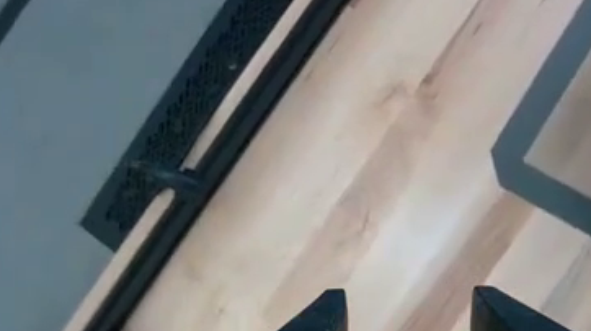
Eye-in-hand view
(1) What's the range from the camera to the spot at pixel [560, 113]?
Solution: I'd estimate 15.6 inches.
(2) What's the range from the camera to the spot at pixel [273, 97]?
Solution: I'd estimate 18.6 inches.
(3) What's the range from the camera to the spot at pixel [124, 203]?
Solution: I'd estimate 32.6 inches.
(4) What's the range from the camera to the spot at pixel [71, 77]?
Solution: I'd estimate 67.1 inches.
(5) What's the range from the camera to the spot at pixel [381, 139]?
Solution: I'd estimate 17.2 inches.
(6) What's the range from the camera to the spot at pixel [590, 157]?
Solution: I'd estimate 14.9 inches.
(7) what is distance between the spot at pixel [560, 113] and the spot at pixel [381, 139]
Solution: Somewhere around 5.6 inches.
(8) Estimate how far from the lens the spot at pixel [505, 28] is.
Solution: The camera is 16.8 inches from the spot at pixel [505, 28].
